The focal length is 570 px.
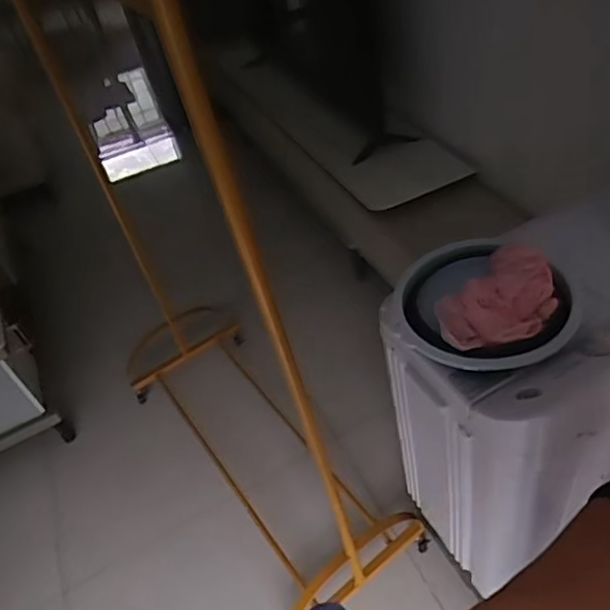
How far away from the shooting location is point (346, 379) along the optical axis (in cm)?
223.8

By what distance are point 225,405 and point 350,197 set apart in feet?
2.423

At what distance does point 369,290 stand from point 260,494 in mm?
798

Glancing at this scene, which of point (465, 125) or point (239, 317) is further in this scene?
point (239, 317)

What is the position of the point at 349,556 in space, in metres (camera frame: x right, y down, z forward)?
(0.103, 0.541, 1.266)

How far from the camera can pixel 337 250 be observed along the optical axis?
78.08 inches

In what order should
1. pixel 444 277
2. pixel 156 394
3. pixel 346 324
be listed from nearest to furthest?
pixel 444 277, pixel 156 394, pixel 346 324

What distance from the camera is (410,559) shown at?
145.8 centimetres

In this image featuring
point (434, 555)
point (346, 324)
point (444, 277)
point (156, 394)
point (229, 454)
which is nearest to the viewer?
point (444, 277)

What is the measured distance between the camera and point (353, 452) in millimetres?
1727

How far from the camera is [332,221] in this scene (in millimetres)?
1898

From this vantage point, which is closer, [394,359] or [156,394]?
[394,359]

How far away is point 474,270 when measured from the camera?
0.934 m

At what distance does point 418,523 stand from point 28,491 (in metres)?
1.099

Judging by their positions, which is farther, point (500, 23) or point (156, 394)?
point (156, 394)

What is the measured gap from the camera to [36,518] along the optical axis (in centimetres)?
170.7

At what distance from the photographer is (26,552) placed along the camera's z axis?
1.644m

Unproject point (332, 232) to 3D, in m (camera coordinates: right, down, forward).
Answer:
(0.097, -0.251, 1.939)

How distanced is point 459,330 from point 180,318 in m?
1.196

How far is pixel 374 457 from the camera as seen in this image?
68.72 inches

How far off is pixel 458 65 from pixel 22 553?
1.652 metres

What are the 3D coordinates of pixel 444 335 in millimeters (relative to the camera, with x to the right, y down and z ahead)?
(208, 45, 834)

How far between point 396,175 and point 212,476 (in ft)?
3.653
